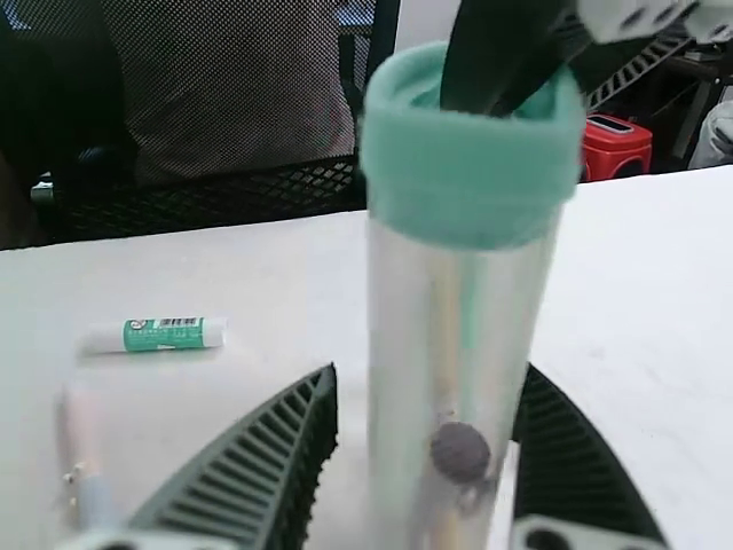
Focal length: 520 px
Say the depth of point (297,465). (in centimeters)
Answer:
9.9 cm.
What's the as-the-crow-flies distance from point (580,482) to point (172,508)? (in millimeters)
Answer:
Looks like 72 mm.
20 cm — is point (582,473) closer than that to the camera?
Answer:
yes
